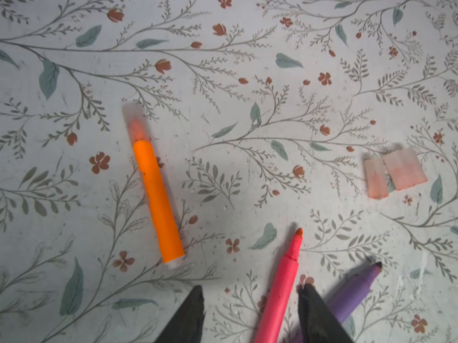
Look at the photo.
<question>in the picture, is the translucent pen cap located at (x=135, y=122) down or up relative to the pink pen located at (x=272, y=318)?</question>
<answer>up</answer>
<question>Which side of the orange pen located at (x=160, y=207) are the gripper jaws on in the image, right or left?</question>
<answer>right</answer>
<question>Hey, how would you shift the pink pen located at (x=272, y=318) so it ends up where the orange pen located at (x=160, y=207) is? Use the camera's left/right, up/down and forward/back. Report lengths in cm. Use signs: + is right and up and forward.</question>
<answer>-8.5, 7.5, 0.7</answer>
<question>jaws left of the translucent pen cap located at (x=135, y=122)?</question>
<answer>no</answer>
